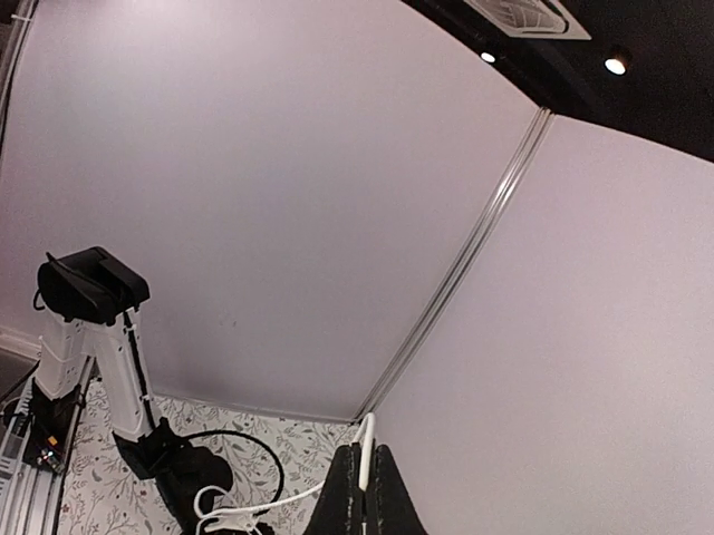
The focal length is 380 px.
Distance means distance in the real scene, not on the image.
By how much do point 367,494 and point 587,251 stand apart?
2.262 ft

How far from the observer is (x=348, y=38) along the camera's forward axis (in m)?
0.594

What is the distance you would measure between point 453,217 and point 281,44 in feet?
1.703

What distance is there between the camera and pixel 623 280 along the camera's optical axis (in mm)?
539

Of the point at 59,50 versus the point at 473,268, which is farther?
the point at 473,268

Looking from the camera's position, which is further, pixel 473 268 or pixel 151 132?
pixel 473 268

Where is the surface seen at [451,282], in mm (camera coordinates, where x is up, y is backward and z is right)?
(-42, -897, 223)

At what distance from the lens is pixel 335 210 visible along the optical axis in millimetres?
742

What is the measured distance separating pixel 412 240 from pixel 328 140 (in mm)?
292

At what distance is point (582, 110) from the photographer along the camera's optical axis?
3.032 metres

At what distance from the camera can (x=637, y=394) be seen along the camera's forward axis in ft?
1.499

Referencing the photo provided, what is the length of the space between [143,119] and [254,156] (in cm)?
21.5

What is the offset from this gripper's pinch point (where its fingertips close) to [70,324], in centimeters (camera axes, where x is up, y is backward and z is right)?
(-2.6, -30.1, -37.7)

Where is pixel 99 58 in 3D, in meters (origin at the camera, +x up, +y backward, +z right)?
(0.346, -0.469, -0.433)

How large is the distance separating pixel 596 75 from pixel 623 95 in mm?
279

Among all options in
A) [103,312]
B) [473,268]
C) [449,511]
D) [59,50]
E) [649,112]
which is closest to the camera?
[103,312]

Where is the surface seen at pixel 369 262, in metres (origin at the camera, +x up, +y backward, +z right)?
(0.005, -0.823, 0.024)

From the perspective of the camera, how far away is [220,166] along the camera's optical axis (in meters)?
0.632

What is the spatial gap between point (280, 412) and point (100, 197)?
67.7 cm

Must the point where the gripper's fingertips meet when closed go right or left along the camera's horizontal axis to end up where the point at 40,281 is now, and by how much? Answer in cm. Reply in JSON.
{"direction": "left", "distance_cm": 38.7}

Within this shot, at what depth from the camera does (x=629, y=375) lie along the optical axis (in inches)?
18.86

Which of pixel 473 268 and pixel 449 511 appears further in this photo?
pixel 473 268

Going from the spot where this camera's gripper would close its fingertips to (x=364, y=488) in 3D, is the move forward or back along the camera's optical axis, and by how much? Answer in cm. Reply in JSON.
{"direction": "back", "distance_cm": 1.9}

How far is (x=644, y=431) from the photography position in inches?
16.70

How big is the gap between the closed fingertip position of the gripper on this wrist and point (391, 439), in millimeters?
922

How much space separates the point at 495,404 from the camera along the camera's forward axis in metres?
0.693

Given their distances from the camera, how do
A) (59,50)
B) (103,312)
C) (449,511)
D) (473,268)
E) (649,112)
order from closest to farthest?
(103,312), (59,50), (449,511), (473,268), (649,112)
